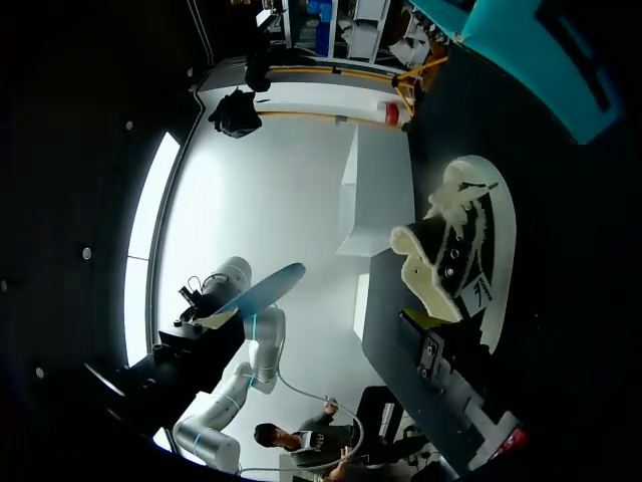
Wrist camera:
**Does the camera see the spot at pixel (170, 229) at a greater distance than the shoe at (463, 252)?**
Yes

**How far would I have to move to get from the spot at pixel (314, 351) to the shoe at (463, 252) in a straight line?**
I'd say 64.7 inches.

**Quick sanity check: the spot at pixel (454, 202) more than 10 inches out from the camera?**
No

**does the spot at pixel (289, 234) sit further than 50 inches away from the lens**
Yes

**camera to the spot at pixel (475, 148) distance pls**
8.8 inches, roughly.

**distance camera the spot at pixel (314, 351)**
About 60.4 inches from the camera.

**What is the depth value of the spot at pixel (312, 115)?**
Roughly 51.5 inches.

